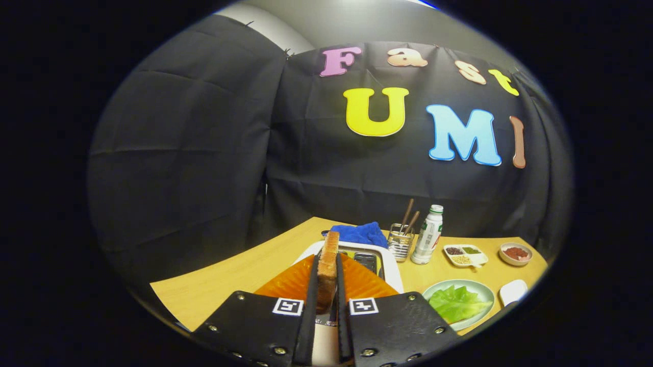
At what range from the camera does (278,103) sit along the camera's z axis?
2.890 ft

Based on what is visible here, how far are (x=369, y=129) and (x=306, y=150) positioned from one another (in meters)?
0.34

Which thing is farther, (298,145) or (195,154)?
(298,145)

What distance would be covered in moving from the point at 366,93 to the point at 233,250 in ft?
4.00

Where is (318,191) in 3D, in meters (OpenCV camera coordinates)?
(-0.066, 0.007, 0.834)

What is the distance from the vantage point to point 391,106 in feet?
2.11

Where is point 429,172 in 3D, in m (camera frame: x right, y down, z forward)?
(0.405, -0.086, 0.608)

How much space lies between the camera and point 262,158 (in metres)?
0.92

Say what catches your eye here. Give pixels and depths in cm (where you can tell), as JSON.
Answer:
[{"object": "pale green plate", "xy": [484, 293]}, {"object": "blue cloth", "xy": [359, 234], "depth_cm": 50.6}, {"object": "white bottle", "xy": [427, 234], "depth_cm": 39.1}, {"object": "wooden table", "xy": [229, 280], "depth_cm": 28.1}, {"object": "orange ridged plate", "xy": [365, 283], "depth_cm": 9.1}, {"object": "white toaster", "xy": [390, 265], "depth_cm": 17.6}]

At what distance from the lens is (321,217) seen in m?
0.84

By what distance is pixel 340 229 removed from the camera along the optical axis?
20.98 inches

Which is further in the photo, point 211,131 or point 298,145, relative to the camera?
point 298,145

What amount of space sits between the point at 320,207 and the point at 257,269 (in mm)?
517

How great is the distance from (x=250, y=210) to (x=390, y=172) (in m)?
0.80

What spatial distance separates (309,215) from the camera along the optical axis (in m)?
0.87

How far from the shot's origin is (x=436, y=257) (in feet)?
1.42

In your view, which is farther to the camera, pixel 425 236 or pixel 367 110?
pixel 367 110

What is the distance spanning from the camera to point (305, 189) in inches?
33.94
